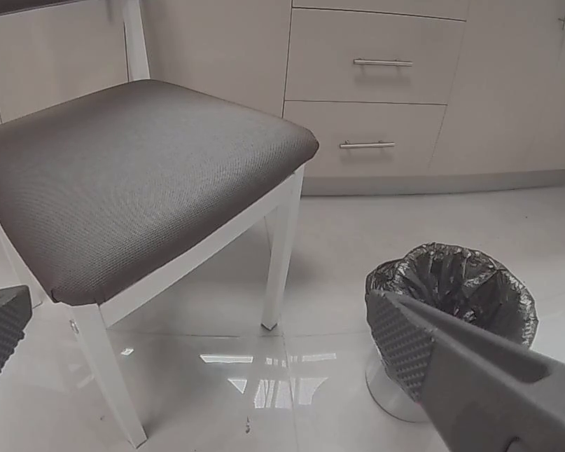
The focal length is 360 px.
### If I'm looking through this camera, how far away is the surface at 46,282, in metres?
0.25

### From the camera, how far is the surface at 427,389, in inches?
3

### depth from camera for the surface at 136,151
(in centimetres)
39

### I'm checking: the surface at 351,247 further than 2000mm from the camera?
no

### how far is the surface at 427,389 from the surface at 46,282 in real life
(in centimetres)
27

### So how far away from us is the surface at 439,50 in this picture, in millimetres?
821

